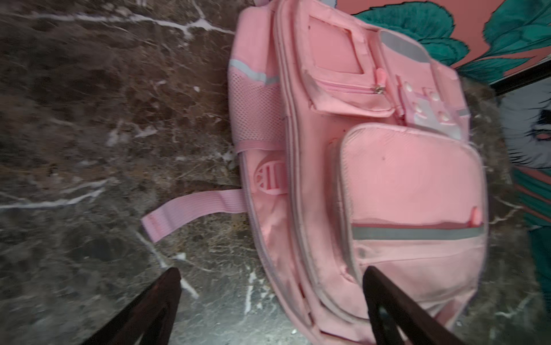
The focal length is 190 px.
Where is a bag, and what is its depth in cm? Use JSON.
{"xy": [364, 189], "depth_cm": 16.8}
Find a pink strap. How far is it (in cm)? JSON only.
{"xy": [184, 209], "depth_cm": 18.2}
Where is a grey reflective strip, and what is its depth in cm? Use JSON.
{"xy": [255, 76], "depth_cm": 22.6}
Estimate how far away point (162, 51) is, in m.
0.223
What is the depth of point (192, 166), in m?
0.213
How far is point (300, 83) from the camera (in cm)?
20.5
